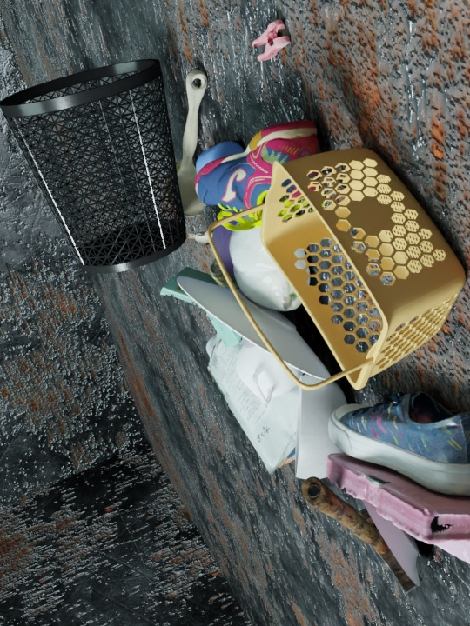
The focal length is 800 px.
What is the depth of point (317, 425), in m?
0.984
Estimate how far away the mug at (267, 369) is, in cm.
111.2
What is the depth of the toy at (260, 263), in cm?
99.8
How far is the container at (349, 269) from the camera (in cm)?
69.1
